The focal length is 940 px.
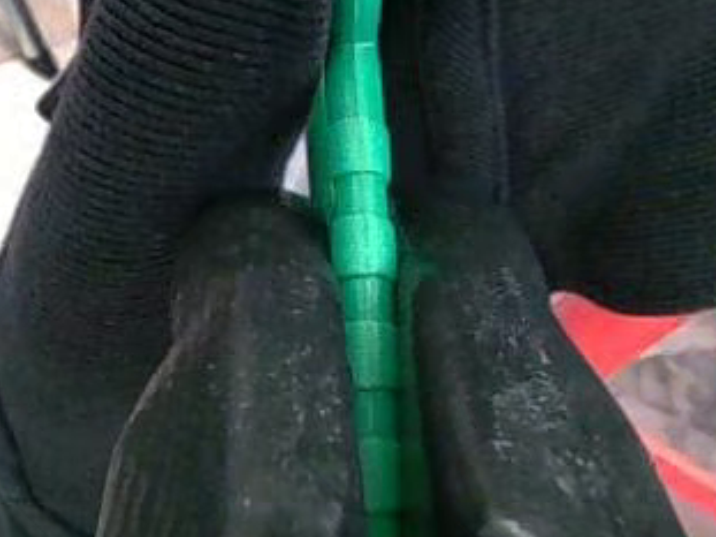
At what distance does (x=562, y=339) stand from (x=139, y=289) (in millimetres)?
49

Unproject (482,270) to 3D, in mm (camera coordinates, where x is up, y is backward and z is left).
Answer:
(0, -77, -10)

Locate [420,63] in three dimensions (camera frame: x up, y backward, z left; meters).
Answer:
(0.023, -0.103, -0.007)

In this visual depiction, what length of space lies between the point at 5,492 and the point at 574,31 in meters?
0.110

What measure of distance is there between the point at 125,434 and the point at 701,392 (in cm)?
111.0

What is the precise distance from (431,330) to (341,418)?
12mm

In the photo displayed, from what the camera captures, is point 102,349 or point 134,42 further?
point 102,349

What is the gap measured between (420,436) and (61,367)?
0.060 meters

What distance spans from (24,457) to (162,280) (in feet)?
0.176

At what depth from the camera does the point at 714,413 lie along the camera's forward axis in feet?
3.558

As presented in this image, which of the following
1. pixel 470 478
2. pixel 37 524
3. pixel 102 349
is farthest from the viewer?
pixel 37 524

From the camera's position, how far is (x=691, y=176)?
0.391 feet

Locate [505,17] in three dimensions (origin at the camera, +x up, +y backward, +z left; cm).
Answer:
(2.7, -10.0, -1.6)

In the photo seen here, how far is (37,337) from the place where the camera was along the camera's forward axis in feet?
0.369

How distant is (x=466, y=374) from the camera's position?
6.6 cm

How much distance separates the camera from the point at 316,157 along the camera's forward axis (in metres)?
0.091

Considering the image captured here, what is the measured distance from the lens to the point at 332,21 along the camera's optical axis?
91 millimetres

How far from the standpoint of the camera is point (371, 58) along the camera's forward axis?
9.2 centimetres

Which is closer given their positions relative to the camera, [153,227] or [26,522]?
[153,227]

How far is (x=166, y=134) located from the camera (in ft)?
0.285

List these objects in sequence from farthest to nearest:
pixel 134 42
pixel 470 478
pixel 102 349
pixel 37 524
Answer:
pixel 37 524 > pixel 102 349 > pixel 134 42 > pixel 470 478

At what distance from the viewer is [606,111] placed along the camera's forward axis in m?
0.115

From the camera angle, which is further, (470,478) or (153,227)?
(153,227)
